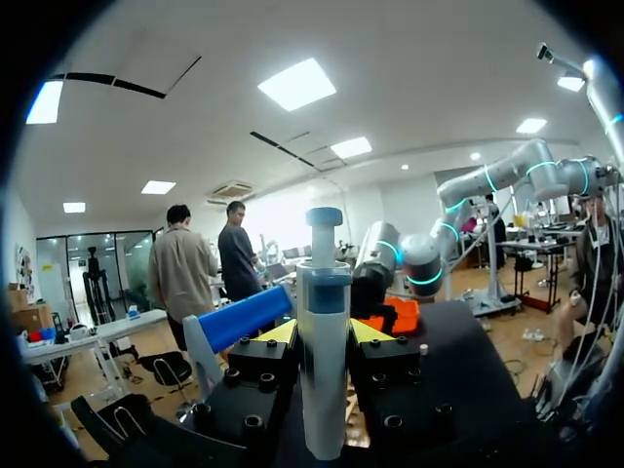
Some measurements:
the spot at pixel (477, 288)-the spot at pixel (164, 294) closer to camera:
the spot at pixel (164, 294)
the spot at pixel (406, 330) ↔ the spot at pixel (164, 294) distance:
1.4 m
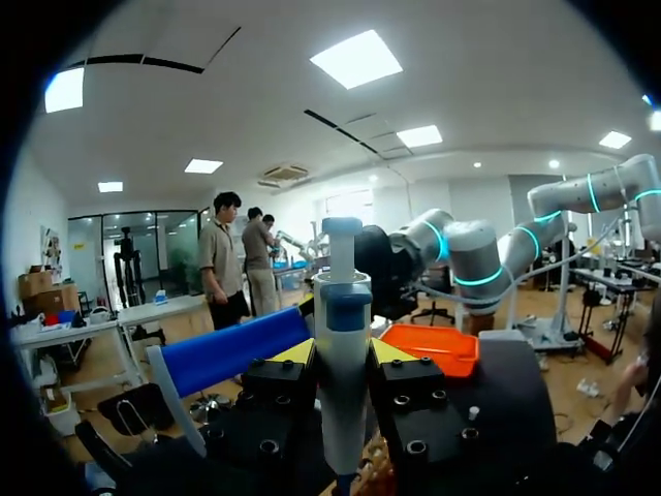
the spot at pixel (229, 159)-the spot at pixel (283, 162) closer to camera:
the spot at pixel (229, 159)
the spot at pixel (387, 182) ↔ the spot at pixel (458, 368) distance:
5.0 m
